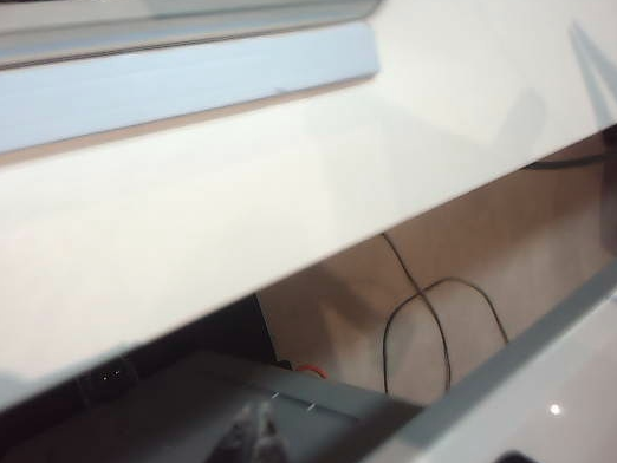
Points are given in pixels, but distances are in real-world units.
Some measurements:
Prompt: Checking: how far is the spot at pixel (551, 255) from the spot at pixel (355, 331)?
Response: 0.80m

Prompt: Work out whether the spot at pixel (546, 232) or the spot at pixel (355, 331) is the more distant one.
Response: The spot at pixel (546, 232)

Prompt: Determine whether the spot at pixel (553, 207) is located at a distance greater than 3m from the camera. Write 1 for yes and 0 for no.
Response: 0

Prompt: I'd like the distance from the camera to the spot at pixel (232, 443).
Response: 0.20m

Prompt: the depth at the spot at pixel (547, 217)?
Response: 1.65m

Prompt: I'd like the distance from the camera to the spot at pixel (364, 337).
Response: 1.25m

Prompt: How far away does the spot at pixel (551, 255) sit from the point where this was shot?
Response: 1.67m

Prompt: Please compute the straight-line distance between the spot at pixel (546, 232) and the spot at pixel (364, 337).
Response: 0.76m

